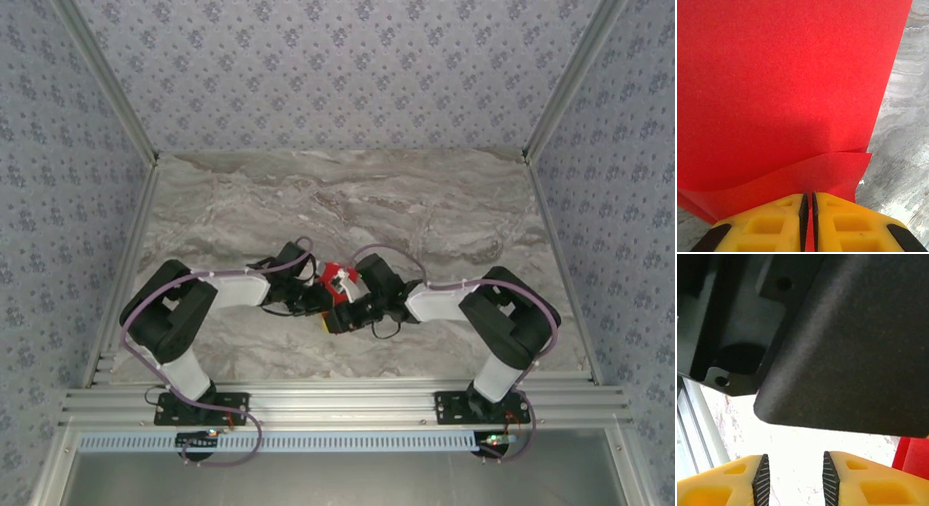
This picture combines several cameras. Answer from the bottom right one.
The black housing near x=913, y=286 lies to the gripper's right.
